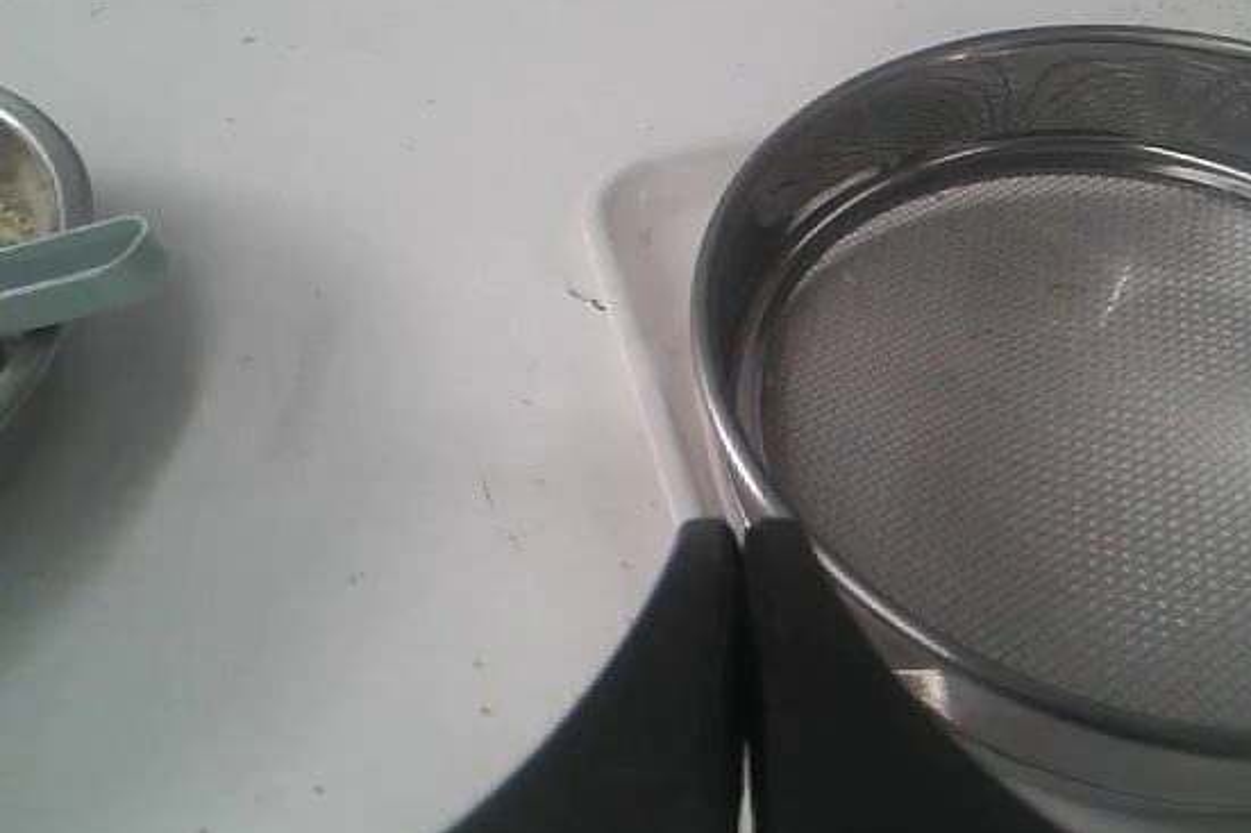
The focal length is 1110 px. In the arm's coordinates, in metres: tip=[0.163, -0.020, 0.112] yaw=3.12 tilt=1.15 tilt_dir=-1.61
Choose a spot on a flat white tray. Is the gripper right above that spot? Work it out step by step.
Flat white tray: at (636, 241)
Spot straight below the gripper: below the image
Offset right in the image ≈ -0.022 m
Offset up in the image ≈ 0.193 m
Image right, in the arm's axes = (cos(yaw), sin(yaw)) = (cos(3.12), sin(3.12)) = (-1.000, 0.022)
Image up, in the arm's axes = (-sin(yaw), cos(yaw)) = (-0.022, -1.000)
Move = offset right × image right + offset up × image up = -0.022 × (-1.000, 0.022) + 0.193 × (-0.022, -1.000) = (0.018, -0.193) m
New position = tip + move = (0.163, -0.020) + (0.018, -0.193) = (0.181, -0.213) m
Distance to move = √(0.018² + (-0.193)²) = 0.194 m
Lined up (within 0.02 m)? 0.194 ≥ 0.02, so no
